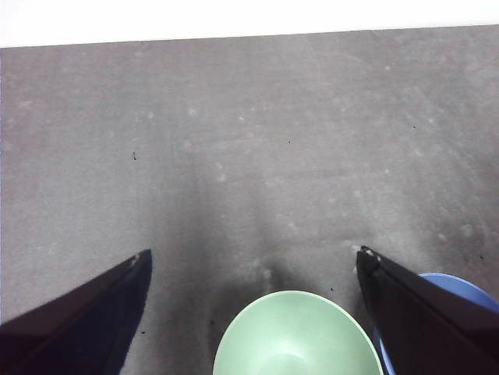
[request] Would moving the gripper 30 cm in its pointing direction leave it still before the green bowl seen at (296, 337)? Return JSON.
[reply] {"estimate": false}
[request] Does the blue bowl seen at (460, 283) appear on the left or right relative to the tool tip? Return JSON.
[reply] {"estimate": "right"}
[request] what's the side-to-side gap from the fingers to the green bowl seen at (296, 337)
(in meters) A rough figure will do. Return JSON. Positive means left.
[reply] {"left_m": -0.04}
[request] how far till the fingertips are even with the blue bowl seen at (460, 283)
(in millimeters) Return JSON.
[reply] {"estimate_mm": 214}
